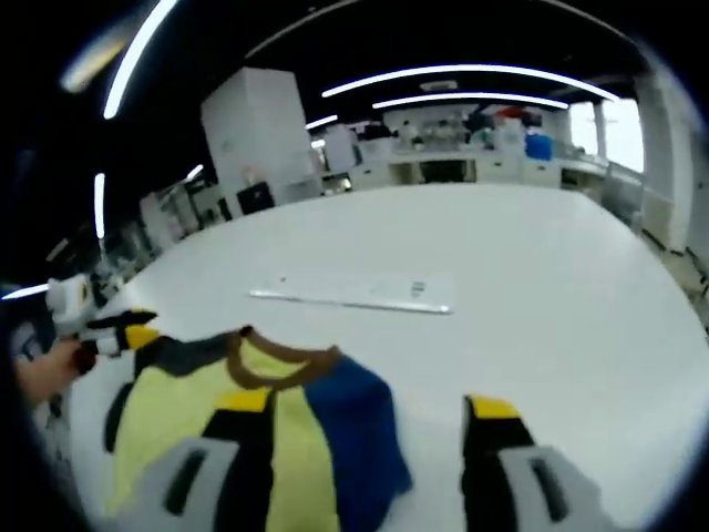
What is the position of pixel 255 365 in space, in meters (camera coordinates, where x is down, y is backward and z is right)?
(0.077, -0.201, -0.106)

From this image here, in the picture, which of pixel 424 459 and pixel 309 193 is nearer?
pixel 424 459

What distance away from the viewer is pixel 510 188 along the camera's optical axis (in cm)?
56.0

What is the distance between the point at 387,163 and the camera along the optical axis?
6.097 ft

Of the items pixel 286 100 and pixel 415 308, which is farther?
pixel 286 100

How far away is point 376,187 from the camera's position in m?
1.99

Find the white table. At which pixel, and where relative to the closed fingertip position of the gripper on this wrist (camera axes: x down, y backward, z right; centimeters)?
(554,288), offset (-5.3, -7.1, 20.5)

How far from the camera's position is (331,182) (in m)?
2.82

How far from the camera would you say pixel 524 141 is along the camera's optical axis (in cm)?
136.9

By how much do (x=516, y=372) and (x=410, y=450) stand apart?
9.8 centimetres

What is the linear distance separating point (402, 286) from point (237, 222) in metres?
1.06

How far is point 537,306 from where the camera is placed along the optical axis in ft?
0.62

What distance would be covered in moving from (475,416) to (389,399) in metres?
0.08

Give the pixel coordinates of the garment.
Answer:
[277, 411]

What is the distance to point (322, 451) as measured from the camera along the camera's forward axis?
124 mm

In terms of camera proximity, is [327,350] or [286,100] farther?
[286,100]

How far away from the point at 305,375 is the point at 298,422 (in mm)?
44

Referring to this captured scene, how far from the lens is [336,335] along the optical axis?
22.5 centimetres

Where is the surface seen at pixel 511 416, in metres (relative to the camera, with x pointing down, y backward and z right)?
(0.054, -0.071, 0.061)
